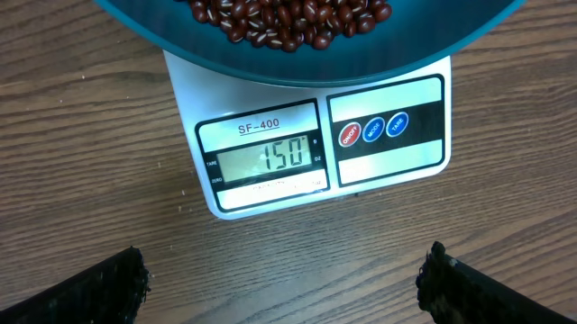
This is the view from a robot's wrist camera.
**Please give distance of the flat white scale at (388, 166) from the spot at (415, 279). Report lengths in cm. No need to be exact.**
10 centimeters.

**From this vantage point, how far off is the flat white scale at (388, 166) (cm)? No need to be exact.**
18 centimeters.

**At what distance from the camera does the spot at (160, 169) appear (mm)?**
184 millimeters.

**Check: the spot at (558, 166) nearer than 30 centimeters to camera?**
Yes.

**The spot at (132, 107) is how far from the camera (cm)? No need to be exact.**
18 centimeters.

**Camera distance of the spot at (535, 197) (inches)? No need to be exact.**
8 inches.

